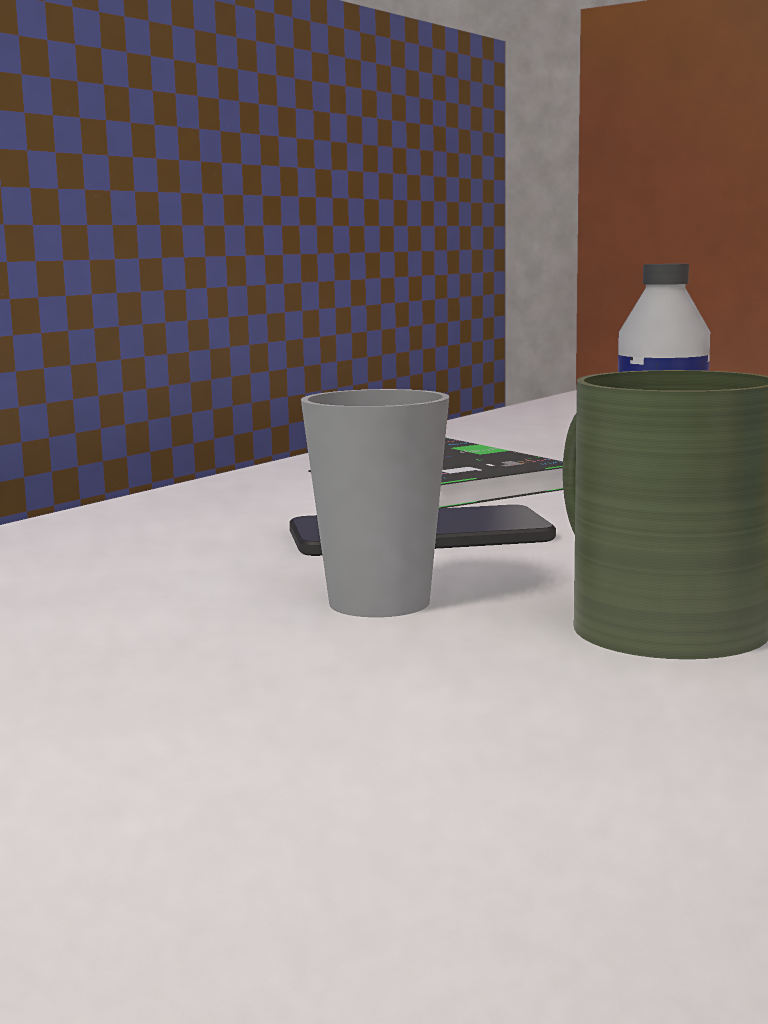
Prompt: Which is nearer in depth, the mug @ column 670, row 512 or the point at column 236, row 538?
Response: the mug @ column 670, row 512

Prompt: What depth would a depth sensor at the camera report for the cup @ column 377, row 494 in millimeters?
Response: 547 mm

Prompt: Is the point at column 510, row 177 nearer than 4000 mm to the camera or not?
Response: yes

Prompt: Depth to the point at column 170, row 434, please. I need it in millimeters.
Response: 1053 mm

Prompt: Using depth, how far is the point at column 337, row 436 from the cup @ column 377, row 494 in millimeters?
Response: 31 mm

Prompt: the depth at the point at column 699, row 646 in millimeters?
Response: 499 mm

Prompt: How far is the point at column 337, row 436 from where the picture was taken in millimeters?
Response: 544 mm

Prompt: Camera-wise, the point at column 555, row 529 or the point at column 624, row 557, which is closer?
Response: the point at column 624, row 557

